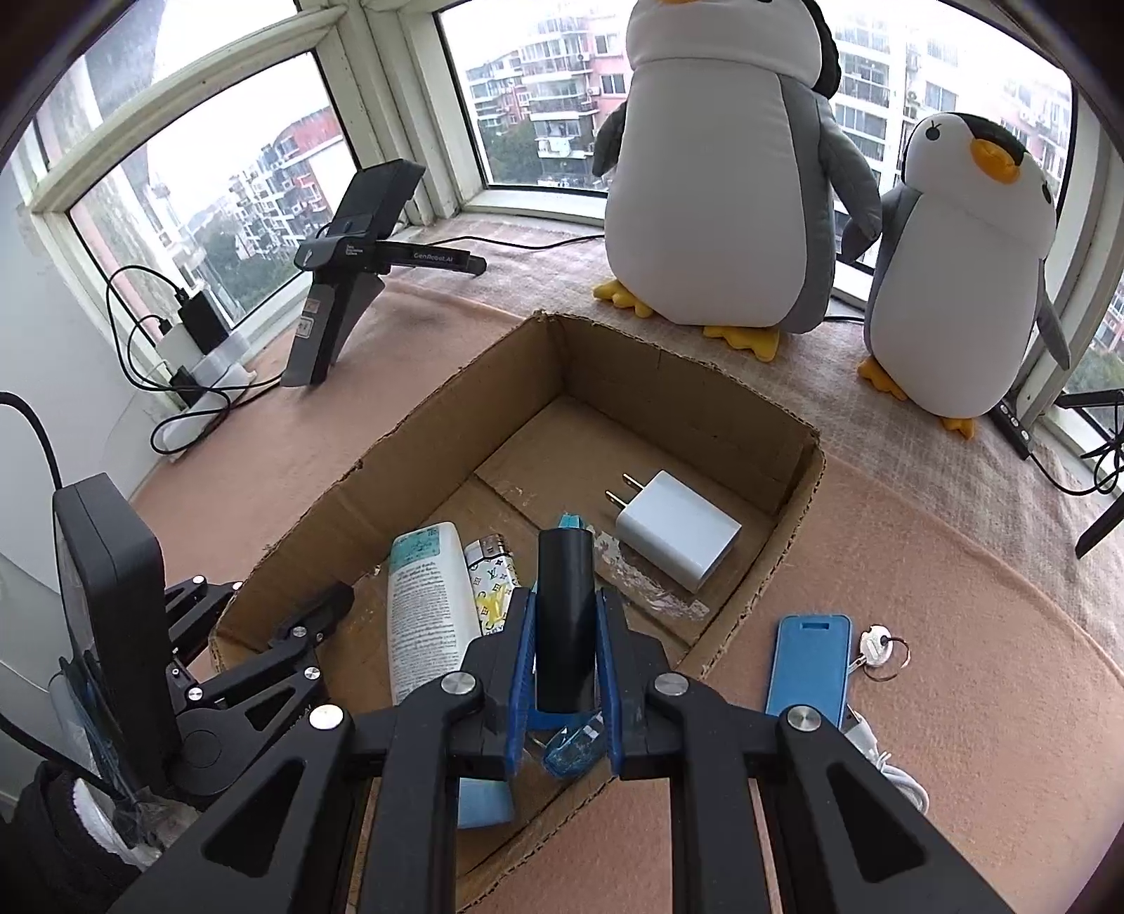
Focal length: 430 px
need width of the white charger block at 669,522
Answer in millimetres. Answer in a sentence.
For the white charger block at 669,522, the width is 47 mm.
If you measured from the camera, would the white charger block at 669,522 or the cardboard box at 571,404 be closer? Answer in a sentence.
Of the white charger block at 669,522 and the cardboard box at 571,404, the shallower in depth is the white charger block.
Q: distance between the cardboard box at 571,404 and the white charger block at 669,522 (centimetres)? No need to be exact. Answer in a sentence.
Taking depth into account, the cardboard box at 571,404 and the white charger block at 669,522 are 11 cm apart.
